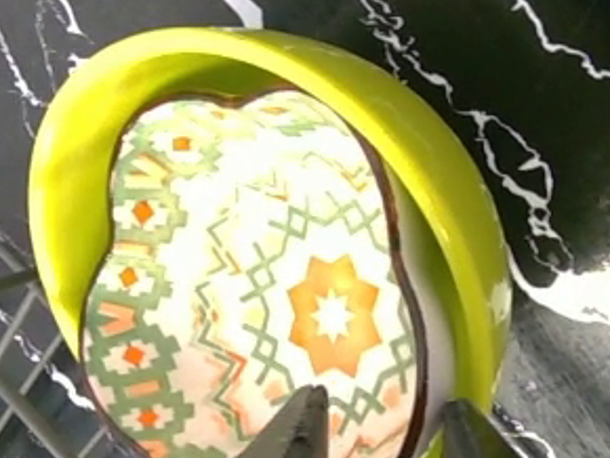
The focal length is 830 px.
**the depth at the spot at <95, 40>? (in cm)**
24.4 centimetres

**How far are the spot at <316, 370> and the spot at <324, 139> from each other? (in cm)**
5.1 centimetres

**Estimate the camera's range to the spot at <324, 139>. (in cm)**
16.2 centimetres

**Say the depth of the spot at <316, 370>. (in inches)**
7.1 inches

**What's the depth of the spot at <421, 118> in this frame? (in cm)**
15.9 centimetres

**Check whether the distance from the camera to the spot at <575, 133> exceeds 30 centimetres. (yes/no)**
no

